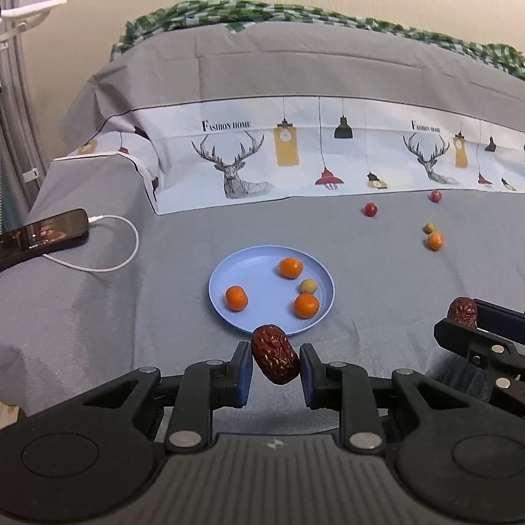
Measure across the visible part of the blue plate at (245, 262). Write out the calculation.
True span: about 19.8 cm
Edges: (208, 287), (335, 293)
Span in the image = sqrt((335 - 208)^2 + (293 - 287)^2) = 127 px
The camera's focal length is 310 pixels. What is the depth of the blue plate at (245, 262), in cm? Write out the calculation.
Distance = focal length * true span / span in the image = 310 * 19.8 / 127 = 48.3 cm
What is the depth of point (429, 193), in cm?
76.7
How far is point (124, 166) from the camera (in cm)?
51.9
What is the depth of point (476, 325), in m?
0.164
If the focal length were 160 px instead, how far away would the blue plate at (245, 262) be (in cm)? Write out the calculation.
Distance = focal length * true span / span in the image = 160 * 19.8 / 127 = 24.9 cm
